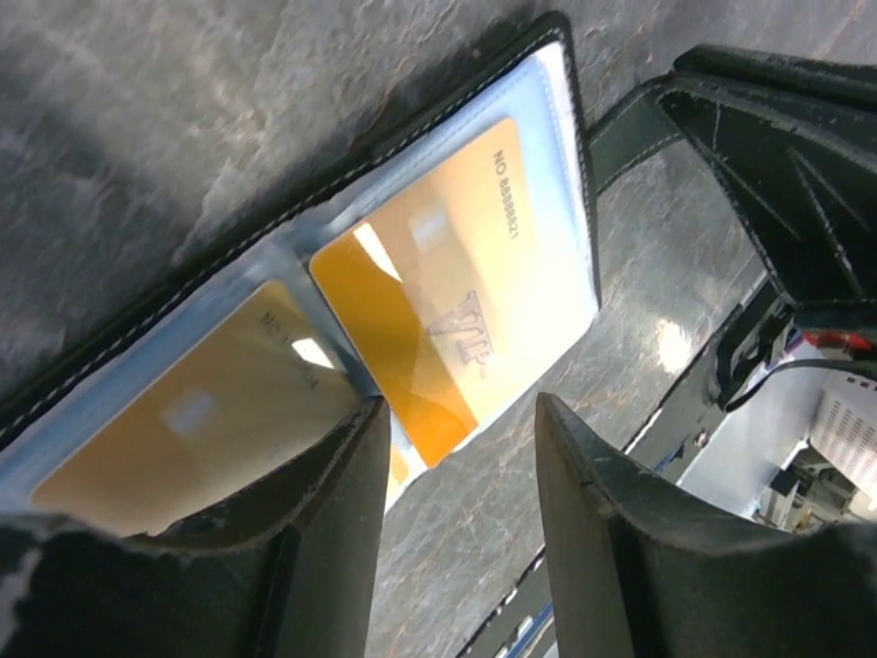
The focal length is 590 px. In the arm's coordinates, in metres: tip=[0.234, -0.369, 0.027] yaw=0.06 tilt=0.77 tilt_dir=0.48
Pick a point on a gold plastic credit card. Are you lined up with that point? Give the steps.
Gold plastic credit card: pixel (452, 302)
Spot straight below the gripper: (439, 390)
Gap right in the picture ≈ 0.004 m
Gap up in the picture ≈ 0.026 m
Picture right, in the arm's axes = (cos(yaw), sin(yaw)) = (cos(0.06), sin(0.06)) = (0.998, 0.060)
Picture up, in the arm's axes = (-sin(yaw), cos(yaw)) = (-0.060, 0.998)
Move = gap right × picture right + gap up × picture up = 0.004 × (0.998, 0.060) + 0.026 × (-0.060, 0.998) = (0.002, 0.026) m
Target = tip + move = (0.234, -0.369) + (0.002, 0.026) = (0.236, -0.343) m
Length of the move = √(0.002² + 0.026²) = 0.026 m
Lined up (within 0.02 m)? 0.026 ≥ 0.02, so no
